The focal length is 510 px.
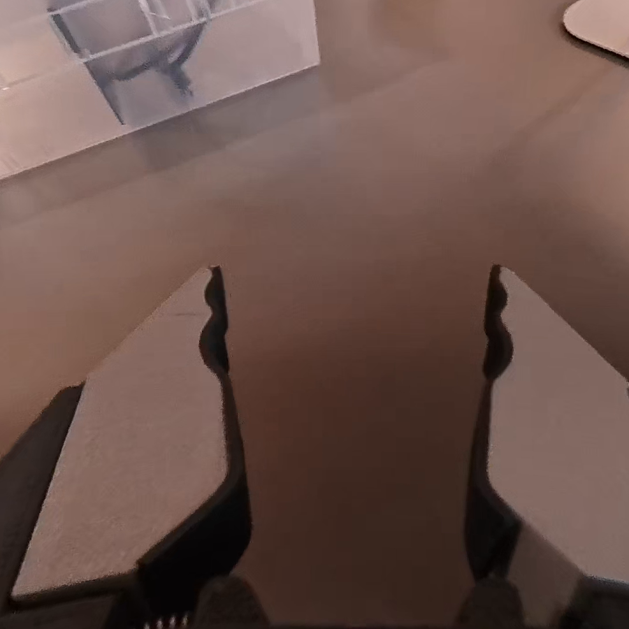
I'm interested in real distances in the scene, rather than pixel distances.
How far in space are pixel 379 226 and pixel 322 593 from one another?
161 millimetres

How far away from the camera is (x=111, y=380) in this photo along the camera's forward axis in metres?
0.10

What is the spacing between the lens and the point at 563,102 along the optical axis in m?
0.28

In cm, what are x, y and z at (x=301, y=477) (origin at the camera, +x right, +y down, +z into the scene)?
(-0.4, 6.0, 18.9)

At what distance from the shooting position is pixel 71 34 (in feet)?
0.92

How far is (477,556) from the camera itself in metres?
0.07

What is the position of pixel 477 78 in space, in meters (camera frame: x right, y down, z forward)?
(0.100, -0.143, 0.303)

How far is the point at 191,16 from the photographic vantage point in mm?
292

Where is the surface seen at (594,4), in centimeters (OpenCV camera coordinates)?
(18.2, -20.0, 31.7)

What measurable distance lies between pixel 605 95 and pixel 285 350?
226 mm

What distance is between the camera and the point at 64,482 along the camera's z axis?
0.249 feet

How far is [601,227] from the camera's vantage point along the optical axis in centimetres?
22.3

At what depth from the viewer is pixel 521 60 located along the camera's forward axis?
0.30 m

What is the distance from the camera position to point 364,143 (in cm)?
28.9
